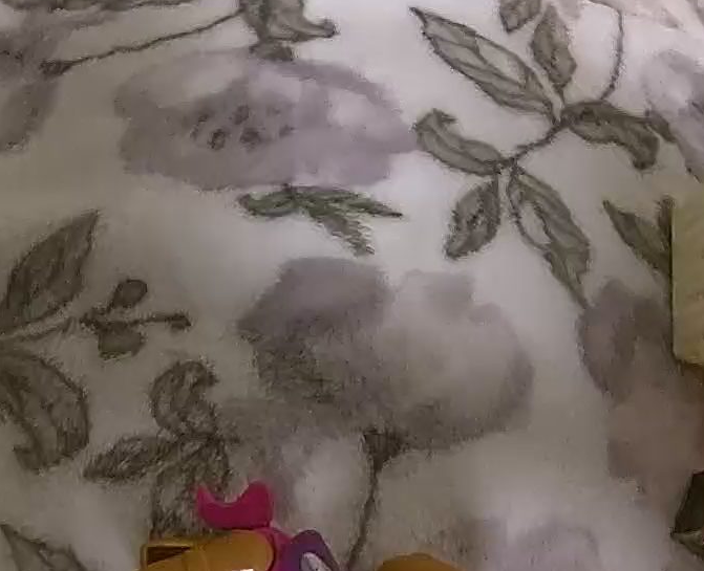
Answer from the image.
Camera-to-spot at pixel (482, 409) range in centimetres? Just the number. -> 14.9
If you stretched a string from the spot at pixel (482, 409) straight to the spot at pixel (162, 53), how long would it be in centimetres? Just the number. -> 13.5
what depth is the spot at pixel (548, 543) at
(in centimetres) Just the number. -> 13.9
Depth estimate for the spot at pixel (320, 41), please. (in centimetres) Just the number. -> 19.1
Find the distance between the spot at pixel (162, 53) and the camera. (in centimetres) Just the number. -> 18.0
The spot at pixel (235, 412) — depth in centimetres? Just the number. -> 13.9
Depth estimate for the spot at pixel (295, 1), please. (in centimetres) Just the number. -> 19.7
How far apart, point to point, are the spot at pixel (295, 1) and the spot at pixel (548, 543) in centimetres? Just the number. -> 17.6
